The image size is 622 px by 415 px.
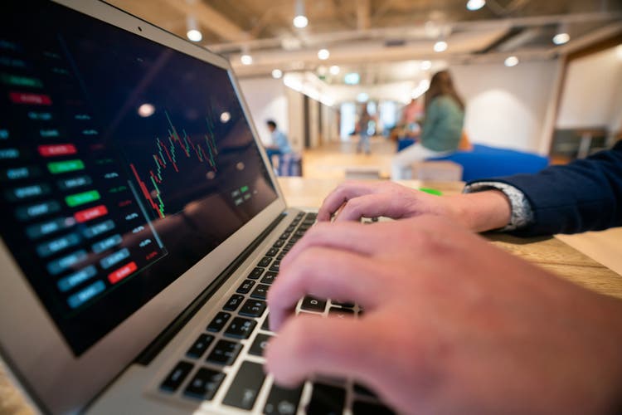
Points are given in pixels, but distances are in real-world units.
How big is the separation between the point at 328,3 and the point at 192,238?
533 centimetres

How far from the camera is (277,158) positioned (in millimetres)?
3531

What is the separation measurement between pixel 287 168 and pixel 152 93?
2.45 meters

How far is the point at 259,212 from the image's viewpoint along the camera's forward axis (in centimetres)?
58

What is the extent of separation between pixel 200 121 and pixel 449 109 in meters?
2.86

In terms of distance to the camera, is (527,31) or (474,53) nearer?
(527,31)

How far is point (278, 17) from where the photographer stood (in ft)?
16.4

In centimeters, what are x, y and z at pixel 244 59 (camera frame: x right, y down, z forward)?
(-138, -307, 552)

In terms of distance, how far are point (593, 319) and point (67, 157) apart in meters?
0.49

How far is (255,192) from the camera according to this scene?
599 millimetres

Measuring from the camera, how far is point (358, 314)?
0.31 meters

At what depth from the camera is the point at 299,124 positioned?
852 cm

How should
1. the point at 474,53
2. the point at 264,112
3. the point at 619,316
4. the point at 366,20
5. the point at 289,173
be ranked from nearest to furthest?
the point at 619,316 < the point at 289,173 < the point at 366,20 < the point at 474,53 < the point at 264,112

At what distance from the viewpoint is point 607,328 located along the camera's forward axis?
209 mm

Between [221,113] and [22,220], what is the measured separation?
1.36ft

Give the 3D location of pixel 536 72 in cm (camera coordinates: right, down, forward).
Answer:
(533, -318, 629)

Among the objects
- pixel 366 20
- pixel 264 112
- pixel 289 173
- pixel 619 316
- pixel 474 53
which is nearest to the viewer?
pixel 619 316

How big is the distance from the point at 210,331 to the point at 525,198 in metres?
0.61

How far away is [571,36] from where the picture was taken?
5184 mm

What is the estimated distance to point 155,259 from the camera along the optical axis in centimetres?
31

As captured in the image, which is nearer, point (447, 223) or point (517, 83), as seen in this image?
point (447, 223)

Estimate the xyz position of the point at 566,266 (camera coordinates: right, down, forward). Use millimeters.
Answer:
(427, 99, 446)

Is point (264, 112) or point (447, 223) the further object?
point (264, 112)
